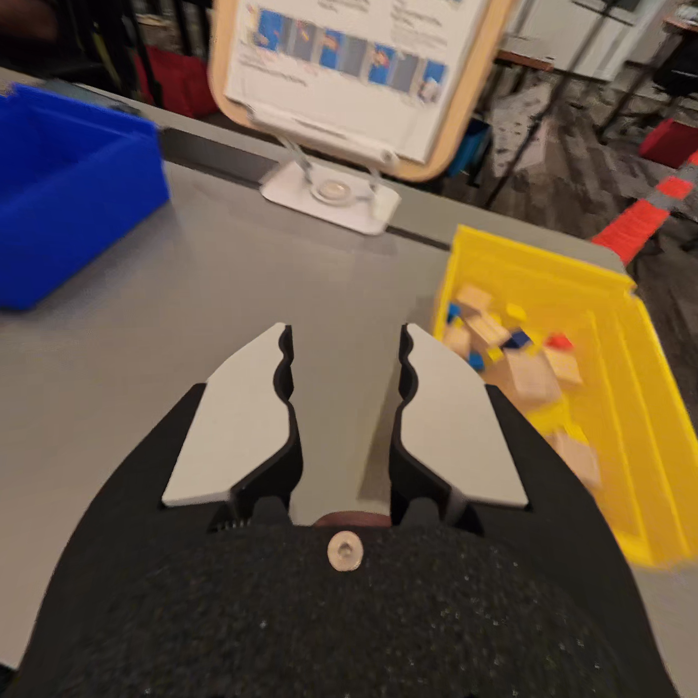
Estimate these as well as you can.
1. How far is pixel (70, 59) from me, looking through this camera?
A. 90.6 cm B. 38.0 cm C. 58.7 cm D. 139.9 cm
A. 90.6 cm
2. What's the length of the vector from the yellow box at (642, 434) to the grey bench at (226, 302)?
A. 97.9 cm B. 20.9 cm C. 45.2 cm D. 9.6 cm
C. 45.2 cm
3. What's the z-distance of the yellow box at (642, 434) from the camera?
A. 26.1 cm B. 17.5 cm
A. 26.1 cm
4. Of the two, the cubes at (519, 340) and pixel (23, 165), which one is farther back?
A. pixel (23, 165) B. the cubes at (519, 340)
A. pixel (23, 165)
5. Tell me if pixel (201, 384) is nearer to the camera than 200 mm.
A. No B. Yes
B. Yes
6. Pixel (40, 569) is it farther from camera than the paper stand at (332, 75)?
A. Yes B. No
B. No
